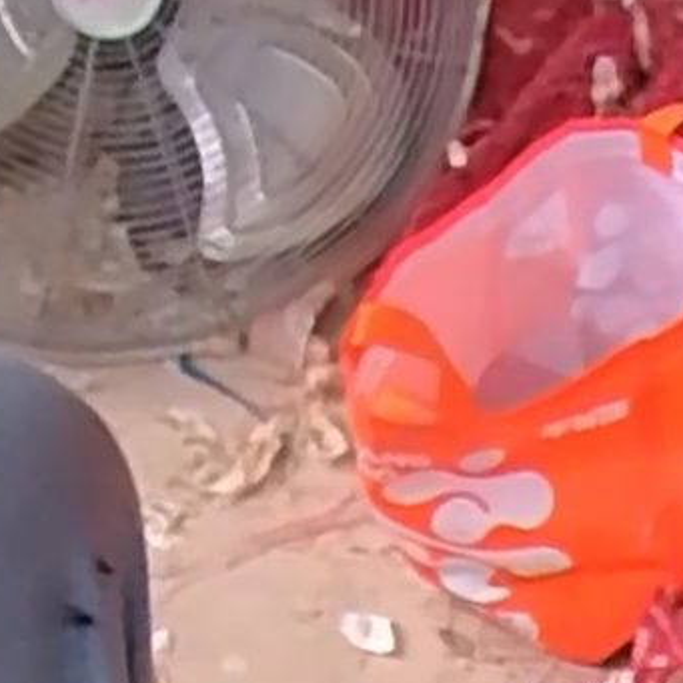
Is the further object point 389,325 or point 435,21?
point 435,21

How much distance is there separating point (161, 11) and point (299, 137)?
0.485 ft

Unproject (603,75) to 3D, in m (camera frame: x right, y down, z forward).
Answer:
(0.191, -0.194, 1.073)

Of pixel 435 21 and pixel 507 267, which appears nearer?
pixel 507 267

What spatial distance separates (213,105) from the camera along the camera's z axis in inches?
43.30

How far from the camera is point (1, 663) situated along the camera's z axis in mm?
359

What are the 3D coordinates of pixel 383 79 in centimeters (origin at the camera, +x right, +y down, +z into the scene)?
(3.1, -19.4, 109.6)

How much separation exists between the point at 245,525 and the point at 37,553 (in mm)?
644

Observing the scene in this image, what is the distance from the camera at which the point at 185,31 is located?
1.087 metres

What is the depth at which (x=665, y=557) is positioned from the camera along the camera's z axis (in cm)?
86.6

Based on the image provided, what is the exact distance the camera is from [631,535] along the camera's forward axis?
34.27 inches

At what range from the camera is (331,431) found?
1051 mm

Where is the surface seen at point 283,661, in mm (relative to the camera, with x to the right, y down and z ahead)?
(-35, 193, 908)

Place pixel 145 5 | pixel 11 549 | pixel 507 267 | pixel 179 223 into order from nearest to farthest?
1. pixel 11 549
2. pixel 507 267
3. pixel 145 5
4. pixel 179 223

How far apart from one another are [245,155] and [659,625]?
0.467 meters

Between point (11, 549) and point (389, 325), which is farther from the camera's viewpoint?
point (389, 325)

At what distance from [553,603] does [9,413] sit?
1.792 feet

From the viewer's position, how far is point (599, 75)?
1075mm

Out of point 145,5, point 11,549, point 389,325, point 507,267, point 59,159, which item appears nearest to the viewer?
point 11,549

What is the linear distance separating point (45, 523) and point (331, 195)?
74.6cm

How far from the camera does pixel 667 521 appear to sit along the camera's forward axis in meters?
0.859

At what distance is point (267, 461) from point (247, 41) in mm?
307

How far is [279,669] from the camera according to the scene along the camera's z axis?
2.958 ft
